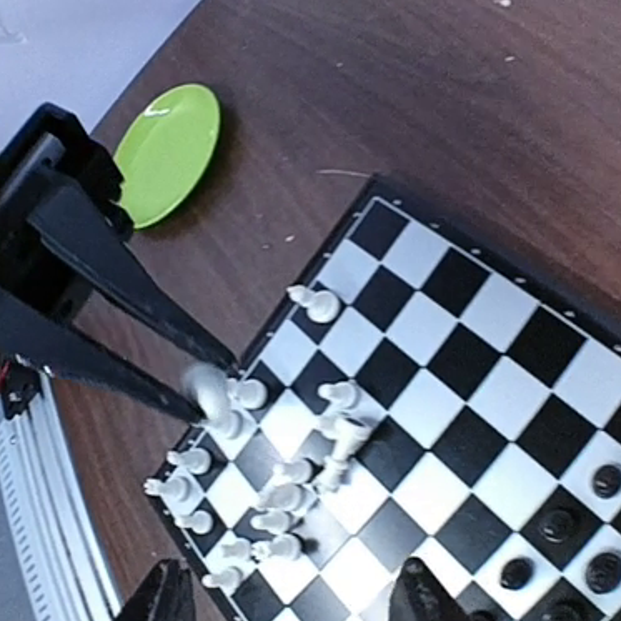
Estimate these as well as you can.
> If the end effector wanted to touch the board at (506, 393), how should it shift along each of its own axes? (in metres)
0.111 m to the right, 0.070 m down and 0.158 m forward
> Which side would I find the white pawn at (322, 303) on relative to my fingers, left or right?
Right
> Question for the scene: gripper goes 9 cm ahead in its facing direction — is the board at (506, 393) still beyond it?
Yep
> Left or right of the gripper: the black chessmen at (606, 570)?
Right
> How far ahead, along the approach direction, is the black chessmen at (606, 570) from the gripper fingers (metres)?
0.071 m
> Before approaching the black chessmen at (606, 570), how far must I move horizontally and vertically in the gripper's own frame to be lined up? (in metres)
0.145 m to the right and 0.113 m down
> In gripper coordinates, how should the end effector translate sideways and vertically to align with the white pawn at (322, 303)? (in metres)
0.023 m to the right and 0.061 m down
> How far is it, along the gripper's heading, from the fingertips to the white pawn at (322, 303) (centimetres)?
24.3 cm
